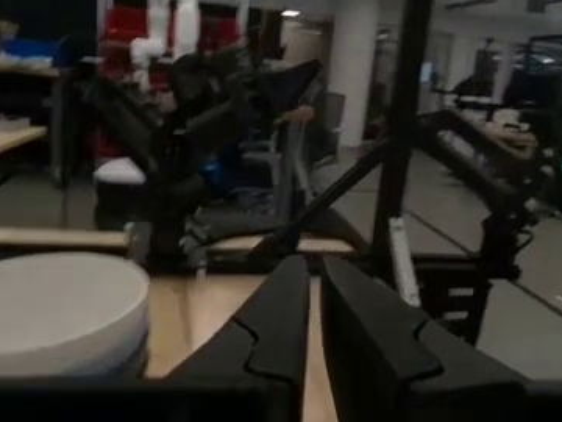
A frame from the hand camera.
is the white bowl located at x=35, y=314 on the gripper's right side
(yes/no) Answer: no
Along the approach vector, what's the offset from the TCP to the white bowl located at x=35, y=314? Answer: 7.3 in
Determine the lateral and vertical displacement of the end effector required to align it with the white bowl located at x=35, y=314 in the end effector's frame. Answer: left 6.7 in, then down 5.1 in
